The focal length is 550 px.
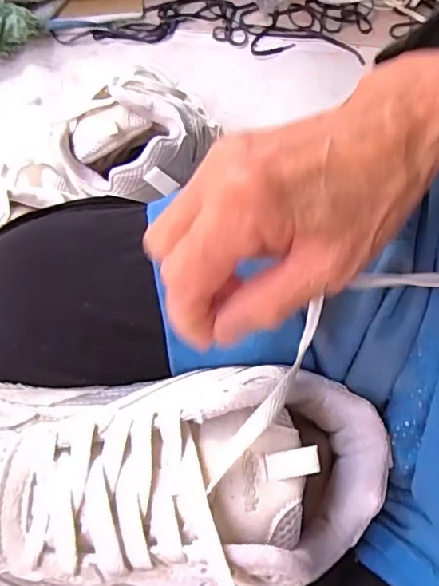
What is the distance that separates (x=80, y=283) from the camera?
27.8 cm

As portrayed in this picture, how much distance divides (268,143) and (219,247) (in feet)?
0.139

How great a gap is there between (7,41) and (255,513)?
0.895 m

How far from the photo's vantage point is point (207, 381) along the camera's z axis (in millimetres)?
268

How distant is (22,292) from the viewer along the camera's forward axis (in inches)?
10.93

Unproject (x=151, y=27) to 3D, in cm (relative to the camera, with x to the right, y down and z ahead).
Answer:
(-11.6, -45.7, 91.0)

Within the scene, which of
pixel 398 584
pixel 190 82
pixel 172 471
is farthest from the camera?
pixel 190 82

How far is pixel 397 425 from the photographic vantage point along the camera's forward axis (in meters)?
0.291

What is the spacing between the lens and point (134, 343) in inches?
11.04

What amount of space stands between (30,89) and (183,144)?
511 millimetres

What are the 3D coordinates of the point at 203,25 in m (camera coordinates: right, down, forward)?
(-0.026, -0.461, 0.903)

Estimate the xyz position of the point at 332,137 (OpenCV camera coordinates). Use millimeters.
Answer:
(42, -58, 195)

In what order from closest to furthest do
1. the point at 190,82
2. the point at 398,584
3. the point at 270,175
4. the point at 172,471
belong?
the point at 270,175
the point at 172,471
the point at 398,584
the point at 190,82

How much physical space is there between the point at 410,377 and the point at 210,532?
5.08 inches

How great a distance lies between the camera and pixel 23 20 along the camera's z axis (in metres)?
0.881

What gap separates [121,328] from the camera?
0.905 ft

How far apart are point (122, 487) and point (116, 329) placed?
0.234 ft

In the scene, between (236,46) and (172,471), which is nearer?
(172,471)

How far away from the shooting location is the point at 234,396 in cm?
24.6

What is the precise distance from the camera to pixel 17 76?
2.940 feet

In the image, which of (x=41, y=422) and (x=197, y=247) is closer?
(x=197, y=247)

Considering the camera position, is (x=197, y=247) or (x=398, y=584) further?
(x=398, y=584)

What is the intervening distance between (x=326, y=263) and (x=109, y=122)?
36.2 cm
